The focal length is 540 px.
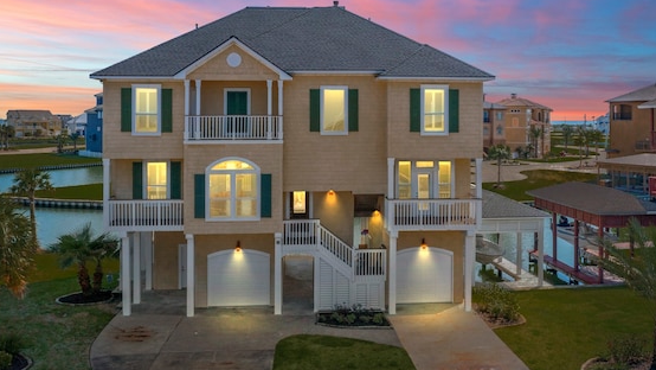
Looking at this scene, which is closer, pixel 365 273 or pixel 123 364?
pixel 123 364

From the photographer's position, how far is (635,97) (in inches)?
2275

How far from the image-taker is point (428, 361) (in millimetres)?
15571

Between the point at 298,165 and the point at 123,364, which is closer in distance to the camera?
the point at 123,364

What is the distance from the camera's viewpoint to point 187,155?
18.9m

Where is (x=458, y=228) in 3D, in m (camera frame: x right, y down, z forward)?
(4.77, 1.57, 19.63)

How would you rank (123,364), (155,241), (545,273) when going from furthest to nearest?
(545,273) → (155,241) → (123,364)

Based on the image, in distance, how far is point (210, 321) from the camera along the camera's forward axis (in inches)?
748

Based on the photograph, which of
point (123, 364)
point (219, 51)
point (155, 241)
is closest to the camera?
point (123, 364)

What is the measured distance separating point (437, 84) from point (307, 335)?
32.3ft

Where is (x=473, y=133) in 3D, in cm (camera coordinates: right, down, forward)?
(532, -189, 1967)

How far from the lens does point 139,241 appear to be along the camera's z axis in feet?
70.9

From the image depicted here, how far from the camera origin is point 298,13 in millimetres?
23951

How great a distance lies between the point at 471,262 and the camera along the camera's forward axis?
20034 mm

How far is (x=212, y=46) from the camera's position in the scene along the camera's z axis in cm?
2137

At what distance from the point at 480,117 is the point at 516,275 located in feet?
30.3

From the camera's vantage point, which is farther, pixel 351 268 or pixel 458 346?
pixel 351 268

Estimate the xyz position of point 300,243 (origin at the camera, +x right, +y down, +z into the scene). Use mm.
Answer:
(-1017, 2149, 19912)

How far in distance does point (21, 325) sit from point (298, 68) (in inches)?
501

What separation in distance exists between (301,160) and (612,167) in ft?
129

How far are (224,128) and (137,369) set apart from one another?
8154 mm

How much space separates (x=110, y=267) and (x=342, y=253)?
13.1m

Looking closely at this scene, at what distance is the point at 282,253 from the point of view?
19823mm
